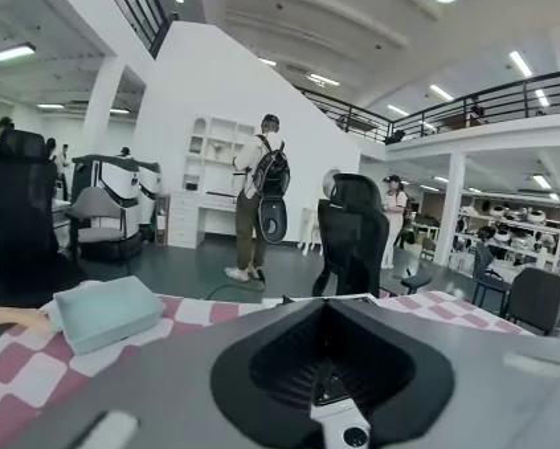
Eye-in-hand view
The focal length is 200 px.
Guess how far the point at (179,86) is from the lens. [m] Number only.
2.67
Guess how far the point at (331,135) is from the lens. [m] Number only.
3.25
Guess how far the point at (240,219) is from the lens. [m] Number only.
2.10
